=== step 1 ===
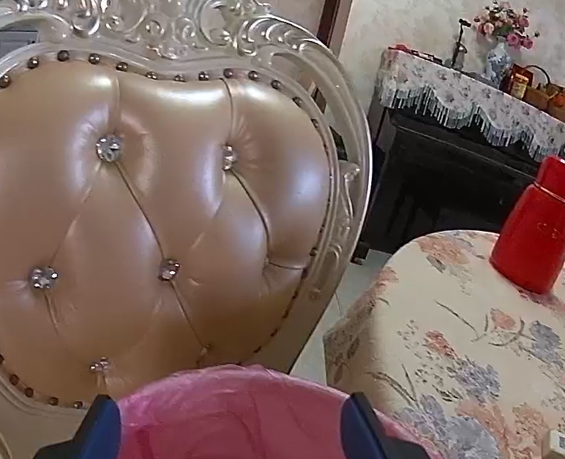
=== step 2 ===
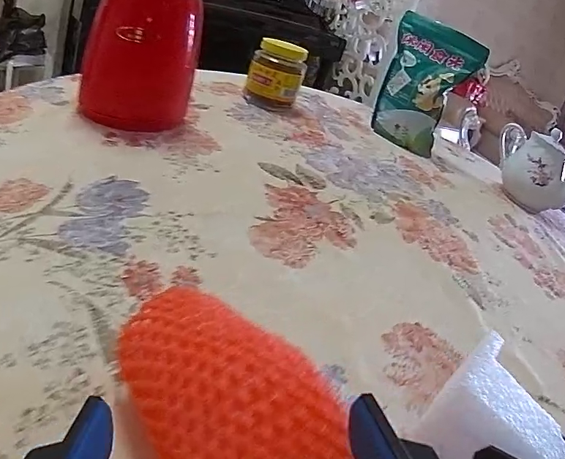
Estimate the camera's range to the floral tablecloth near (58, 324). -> approximately 0.23 meters
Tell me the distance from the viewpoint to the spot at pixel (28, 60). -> approximately 1.83 meters
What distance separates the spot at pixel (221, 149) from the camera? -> approximately 0.51 meters
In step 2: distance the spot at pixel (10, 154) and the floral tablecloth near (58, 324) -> approximately 0.23 meters
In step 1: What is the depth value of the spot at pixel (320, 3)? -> approximately 3.58 meters
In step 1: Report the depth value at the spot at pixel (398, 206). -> approximately 2.50 meters
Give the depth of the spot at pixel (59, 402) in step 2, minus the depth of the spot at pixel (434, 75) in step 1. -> -2.13 meters
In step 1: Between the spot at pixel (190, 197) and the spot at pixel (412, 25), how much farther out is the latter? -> approximately 2.10 meters
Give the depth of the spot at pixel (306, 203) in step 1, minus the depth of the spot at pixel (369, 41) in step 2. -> -1.93 meters
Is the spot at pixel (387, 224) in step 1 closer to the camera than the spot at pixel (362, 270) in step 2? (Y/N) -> N
